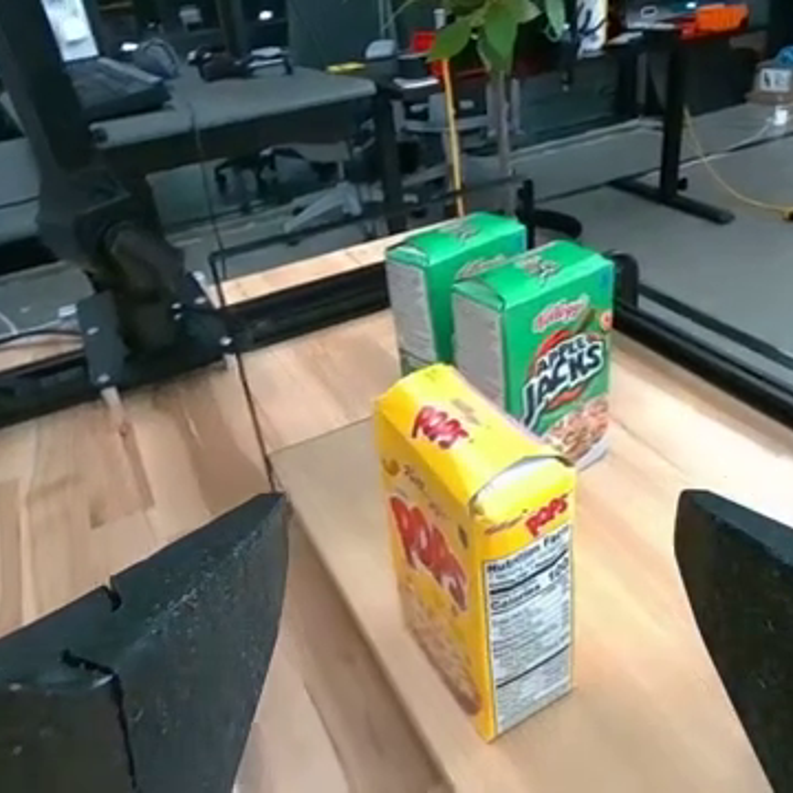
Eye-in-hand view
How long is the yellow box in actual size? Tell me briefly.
It comes to about 13.6 centimetres.

